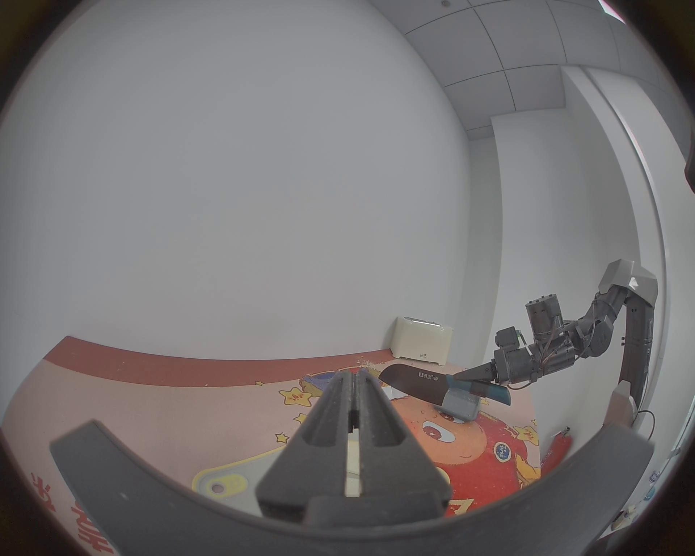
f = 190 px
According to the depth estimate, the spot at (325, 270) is 540 mm from the camera.
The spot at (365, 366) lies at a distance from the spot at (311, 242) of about 410 mm.
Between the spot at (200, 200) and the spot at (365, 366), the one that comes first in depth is the spot at (200, 200).
